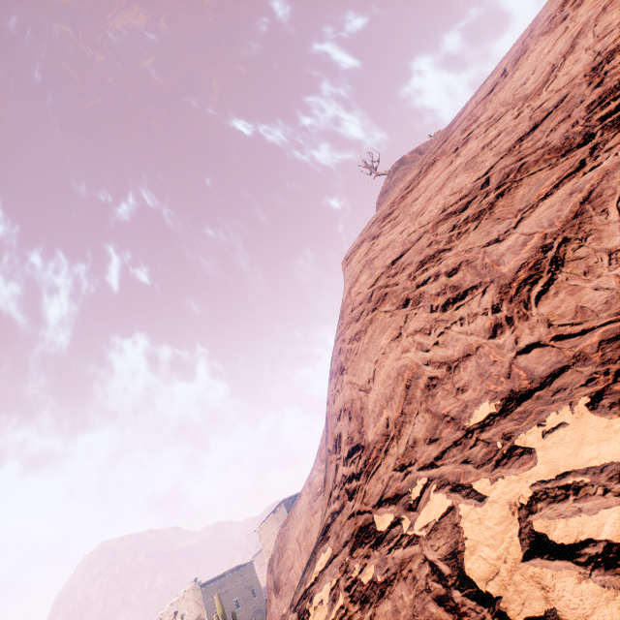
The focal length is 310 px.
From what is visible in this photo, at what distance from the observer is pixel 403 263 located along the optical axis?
649 centimetres

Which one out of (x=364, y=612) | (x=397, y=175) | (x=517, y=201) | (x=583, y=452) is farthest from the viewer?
(x=397, y=175)

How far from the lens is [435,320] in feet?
14.5

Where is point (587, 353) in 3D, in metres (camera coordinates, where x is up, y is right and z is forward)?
(-0.32, 2.06, 2.30)

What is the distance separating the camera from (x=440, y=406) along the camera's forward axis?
11.8 ft

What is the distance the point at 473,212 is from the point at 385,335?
100 inches

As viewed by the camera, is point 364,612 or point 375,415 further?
point 375,415

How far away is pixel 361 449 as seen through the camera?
4863 millimetres

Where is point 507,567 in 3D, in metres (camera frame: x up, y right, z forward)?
(-1.32, 1.01, 1.59)

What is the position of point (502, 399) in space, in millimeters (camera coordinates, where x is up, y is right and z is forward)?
(-794, 1703, 2746)

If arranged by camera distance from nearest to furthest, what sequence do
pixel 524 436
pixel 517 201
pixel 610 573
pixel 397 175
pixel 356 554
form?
pixel 610 573 → pixel 524 436 → pixel 356 554 → pixel 517 201 → pixel 397 175

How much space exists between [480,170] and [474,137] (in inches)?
81.5

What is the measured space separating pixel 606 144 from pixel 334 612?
219 inches

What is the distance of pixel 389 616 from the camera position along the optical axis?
212cm

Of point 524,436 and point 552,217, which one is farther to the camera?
point 552,217

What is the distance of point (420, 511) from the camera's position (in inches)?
105

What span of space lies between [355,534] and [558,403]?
104 inches

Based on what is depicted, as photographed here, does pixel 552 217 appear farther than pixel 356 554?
Yes

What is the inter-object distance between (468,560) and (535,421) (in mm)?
1046

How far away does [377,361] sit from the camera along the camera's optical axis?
5289 mm

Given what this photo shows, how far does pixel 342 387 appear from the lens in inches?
250

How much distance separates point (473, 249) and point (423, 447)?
9.34 feet

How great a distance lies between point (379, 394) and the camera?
4.95m
